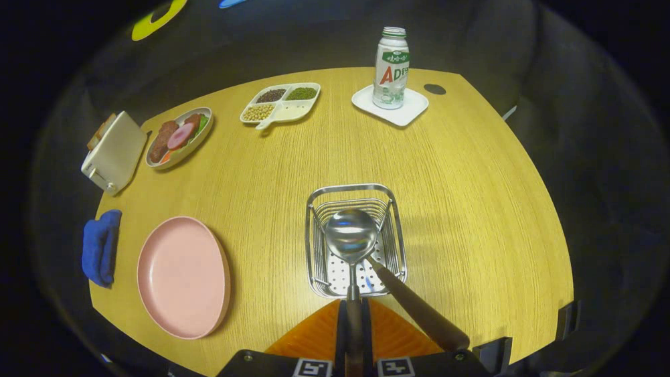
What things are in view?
A wooden table holds a toaster, a plate of food, a divided dish, a bottle on a white plate, a pink plate, a blue cloth, and a metal basket with a ladle and another wooden-handled utensil.

Is the gap between the camera and the wooden tabletop @ (458, 187) smaller than 0.12 meters? (yes/no)
no

What's the distance between the bottle @ (391, 68) and the wooden tabletop @ (458, 187)?
0.250 meters

Order the bottle @ (391, 68) and the white coaster @ (414, 109) by distance to the camera: which is closest?
the bottle

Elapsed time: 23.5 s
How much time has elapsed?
23.5 s

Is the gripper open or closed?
Closed, on the ladle's handle

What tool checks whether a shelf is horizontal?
A spirit level

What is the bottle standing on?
A small white plate

